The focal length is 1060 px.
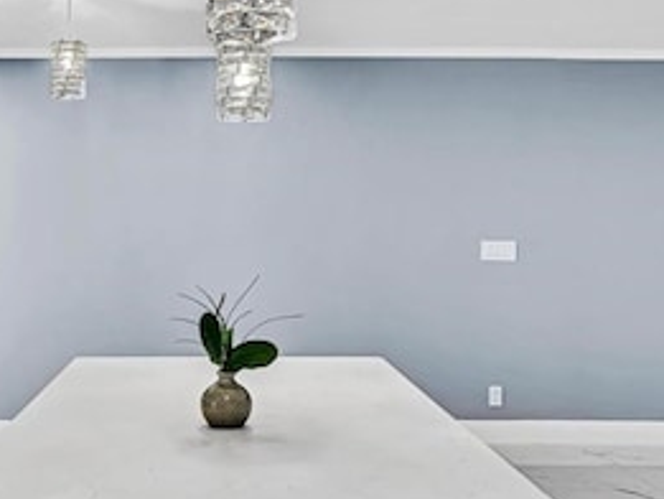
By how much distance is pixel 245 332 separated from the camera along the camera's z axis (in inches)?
243

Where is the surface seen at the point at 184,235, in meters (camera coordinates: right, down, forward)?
(-0.88, -0.08, 6.21)

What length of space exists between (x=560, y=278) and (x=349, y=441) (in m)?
4.33

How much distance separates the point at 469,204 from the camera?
6362mm

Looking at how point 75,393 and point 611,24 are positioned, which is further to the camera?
point 611,24

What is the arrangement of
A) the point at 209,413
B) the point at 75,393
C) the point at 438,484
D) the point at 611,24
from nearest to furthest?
the point at 438,484 → the point at 209,413 → the point at 75,393 → the point at 611,24

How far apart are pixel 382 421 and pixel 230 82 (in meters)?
1.06

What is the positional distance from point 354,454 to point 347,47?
4.23 metres

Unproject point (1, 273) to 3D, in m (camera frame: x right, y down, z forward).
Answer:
(-1.96, 0.14, 6.15)

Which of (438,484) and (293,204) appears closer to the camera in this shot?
(438,484)

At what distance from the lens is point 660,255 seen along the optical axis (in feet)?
21.2

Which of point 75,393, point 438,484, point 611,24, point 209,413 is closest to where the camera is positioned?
point 438,484

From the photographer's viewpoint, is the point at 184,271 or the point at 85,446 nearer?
the point at 85,446

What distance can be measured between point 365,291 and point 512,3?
6.62 ft

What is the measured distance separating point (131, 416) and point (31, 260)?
3838 mm

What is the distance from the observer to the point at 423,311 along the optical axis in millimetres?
6324

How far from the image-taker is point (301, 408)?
2.69 m

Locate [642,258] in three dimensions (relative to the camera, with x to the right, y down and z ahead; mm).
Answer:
(1849, 54, 6443)

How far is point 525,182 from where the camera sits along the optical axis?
6.39 m

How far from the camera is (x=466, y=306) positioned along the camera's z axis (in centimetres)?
635

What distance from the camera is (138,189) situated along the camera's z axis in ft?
20.3

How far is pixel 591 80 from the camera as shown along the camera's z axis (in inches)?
253

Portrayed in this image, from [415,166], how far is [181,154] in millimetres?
1391
